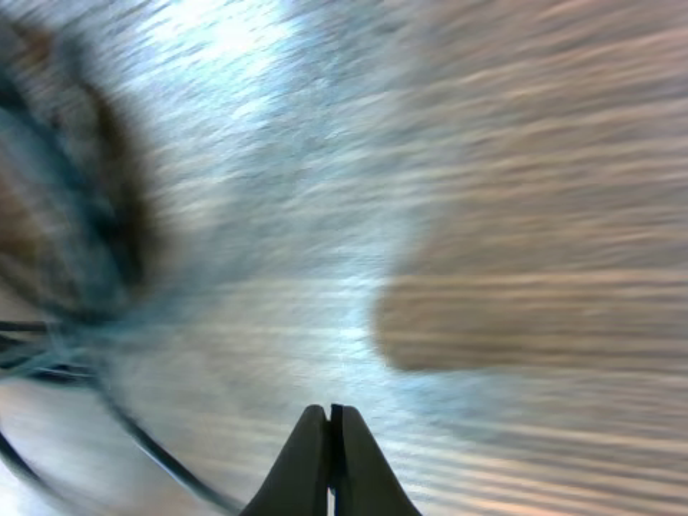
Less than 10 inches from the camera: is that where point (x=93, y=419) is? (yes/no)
Yes

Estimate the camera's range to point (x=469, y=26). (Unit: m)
Maybe 0.065 metres.

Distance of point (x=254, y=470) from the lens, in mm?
Looks like 151 millimetres.

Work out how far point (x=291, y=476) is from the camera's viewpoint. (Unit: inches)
2.5 inches.

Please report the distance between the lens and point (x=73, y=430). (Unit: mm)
It's roughly 205 millimetres from the lens.

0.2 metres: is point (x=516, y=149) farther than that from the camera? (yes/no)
No

